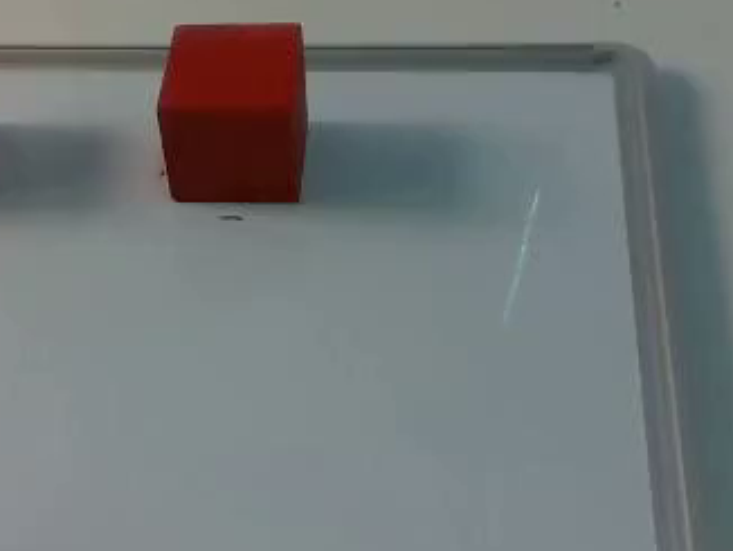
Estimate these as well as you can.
> What distance separates the spot at pixel x=457, y=522 from the camera?
approx. 16.9 inches
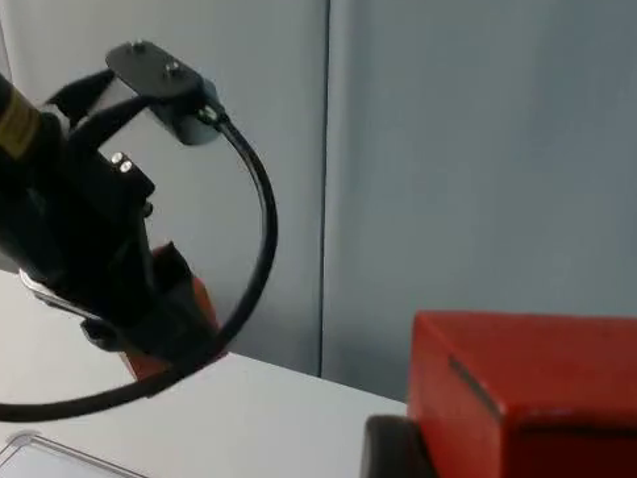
> What distance separates the spot at pixel x=491, y=154 from the camera?
approx. 28.5 inches
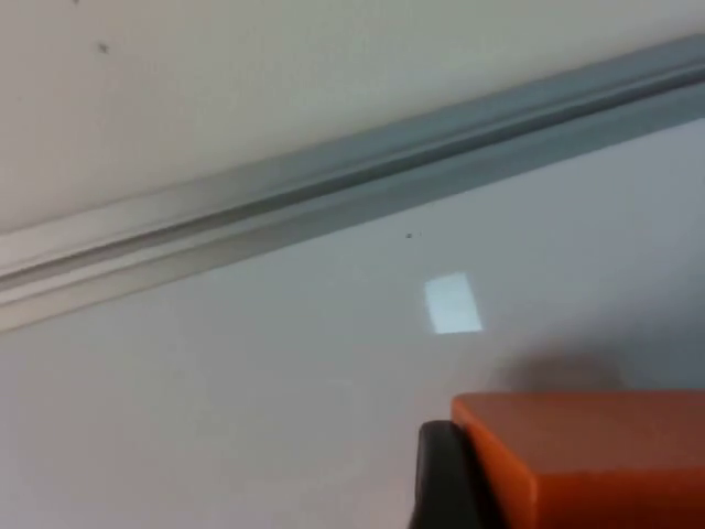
> What distance separates the spot at pixel x=52, y=174 from the camera?
approx. 5.5 inches
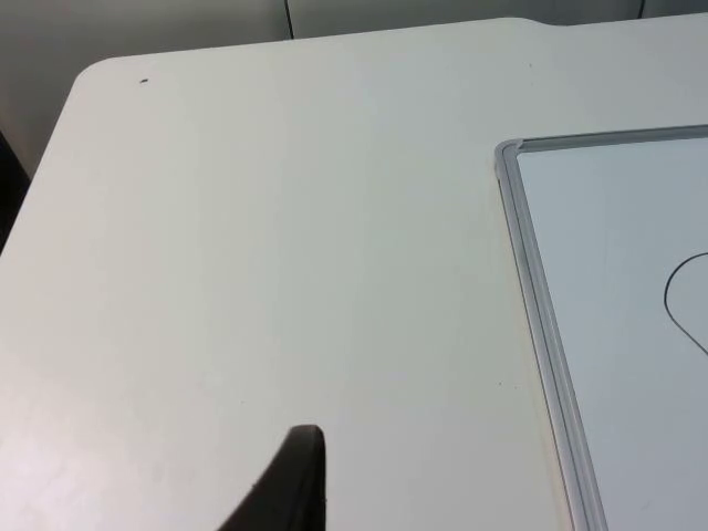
> What distance separates the spot at pixel x=68, y=490 from the camera?
approx. 16.6 inches
